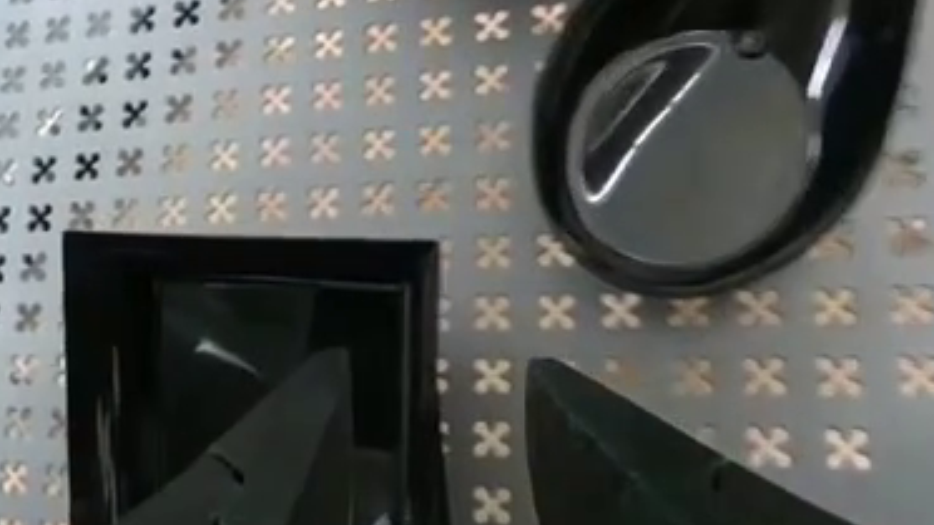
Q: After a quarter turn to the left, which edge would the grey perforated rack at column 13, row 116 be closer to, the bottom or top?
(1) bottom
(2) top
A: (1) bottom
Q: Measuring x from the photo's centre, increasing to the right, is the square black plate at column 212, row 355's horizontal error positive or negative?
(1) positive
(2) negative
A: (2) negative
